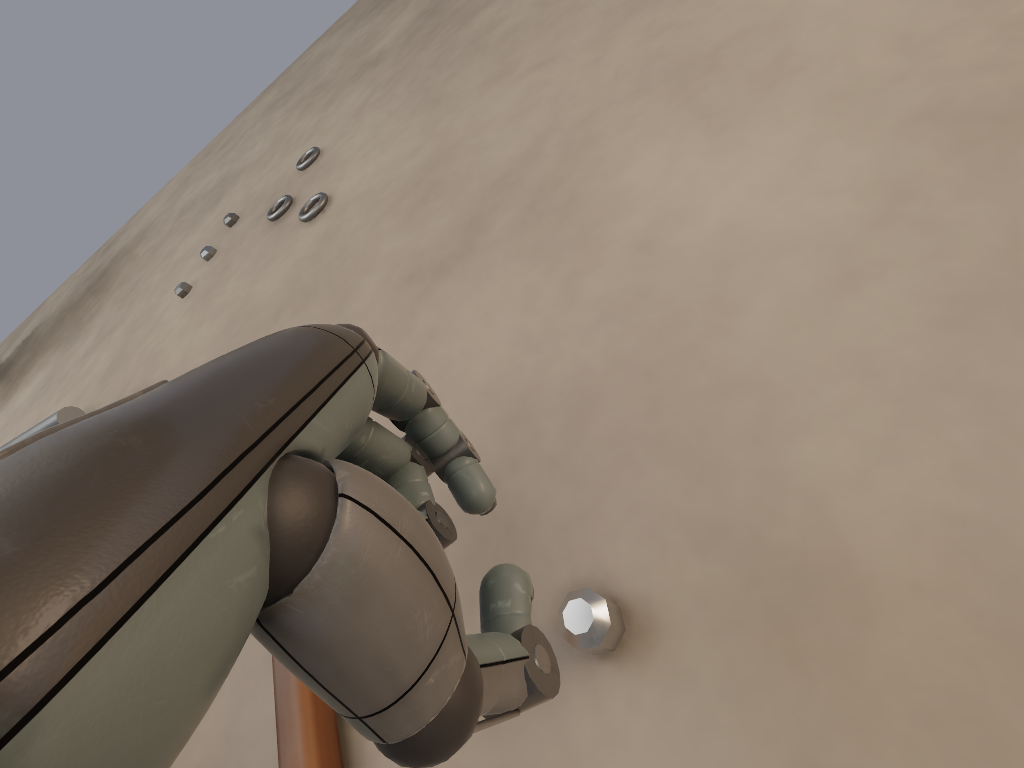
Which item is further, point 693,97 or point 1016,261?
point 693,97

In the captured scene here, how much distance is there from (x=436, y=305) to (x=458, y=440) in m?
0.294

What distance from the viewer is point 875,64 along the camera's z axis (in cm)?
33.5

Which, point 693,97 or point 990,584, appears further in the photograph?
point 693,97

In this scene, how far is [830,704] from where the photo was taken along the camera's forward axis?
184 mm

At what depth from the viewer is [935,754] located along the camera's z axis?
0.164 metres

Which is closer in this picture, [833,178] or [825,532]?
[825,532]

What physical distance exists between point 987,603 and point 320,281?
2.218ft

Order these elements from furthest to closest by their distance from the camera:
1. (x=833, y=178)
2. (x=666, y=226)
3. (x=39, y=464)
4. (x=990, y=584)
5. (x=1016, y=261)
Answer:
(x=666, y=226)
(x=833, y=178)
(x=1016, y=261)
(x=990, y=584)
(x=39, y=464)

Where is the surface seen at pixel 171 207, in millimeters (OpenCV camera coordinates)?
(-1154, -598, 1622)

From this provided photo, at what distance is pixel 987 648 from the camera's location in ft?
0.560

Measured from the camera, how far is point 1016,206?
0.788 ft

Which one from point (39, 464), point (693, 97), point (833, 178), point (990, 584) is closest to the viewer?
point (39, 464)

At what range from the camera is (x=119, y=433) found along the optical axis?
0.220 ft

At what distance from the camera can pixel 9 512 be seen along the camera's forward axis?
53 millimetres

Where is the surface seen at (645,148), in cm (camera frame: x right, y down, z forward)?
(11.8, -20.8, 42.3)

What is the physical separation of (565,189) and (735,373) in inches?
10.50

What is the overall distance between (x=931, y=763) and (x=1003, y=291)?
0.666 ft

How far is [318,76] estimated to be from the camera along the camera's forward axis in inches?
56.72

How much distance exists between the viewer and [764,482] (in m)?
0.236

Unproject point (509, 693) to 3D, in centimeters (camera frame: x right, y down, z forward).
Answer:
(-0.1, 8.1, 12.5)

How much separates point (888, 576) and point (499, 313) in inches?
12.01

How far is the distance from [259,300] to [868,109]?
74.8 cm
